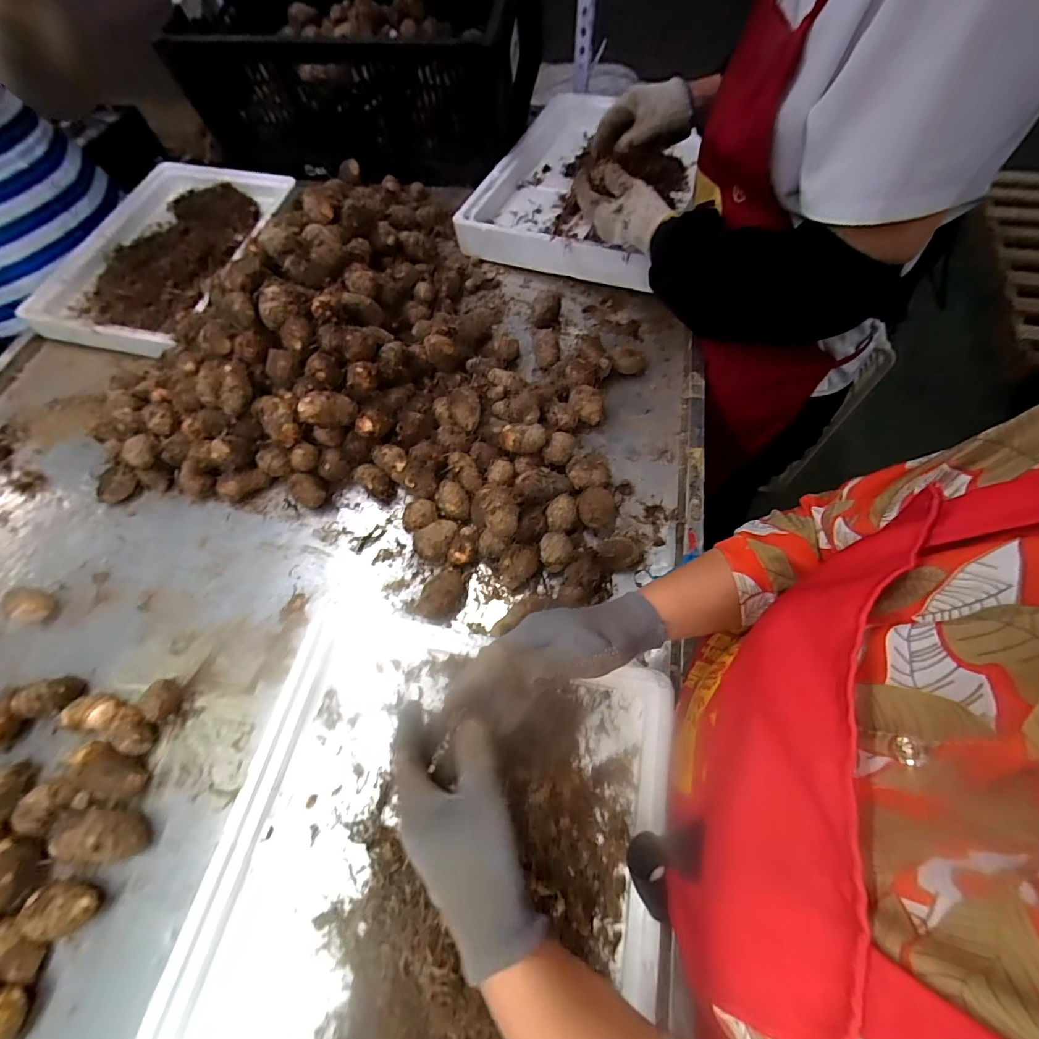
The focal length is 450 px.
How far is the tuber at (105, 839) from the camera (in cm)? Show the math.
Edges: (47, 837), (152, 837)
True span: about 10.1 cm
Apparent span = 152 - 47 = 105 px
Distance from the camera = focal length * true span / apparent span = 450 * 10.1 / 105 = 43.3 cm
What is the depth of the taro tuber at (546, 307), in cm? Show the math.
Edges: (546, 289), (546, 329)
True span: about 6.1 cm
Apparent span = 329 - 289 = 40 px
Distance from the camera = focal length * true span / apparent span = 450 * 6.1 / 40 = 68.6 cm
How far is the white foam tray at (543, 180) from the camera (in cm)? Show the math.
Edges: (459, 209), (651, 291)
True span: about 37.0 cm
Apparent span = sqrt((651 - 459)^2 + (291 - 209)^2) = 209 px
Distance from the camera = focal length * true span / apparent span = 450 * 37.0 / 209 = 79.7 cm
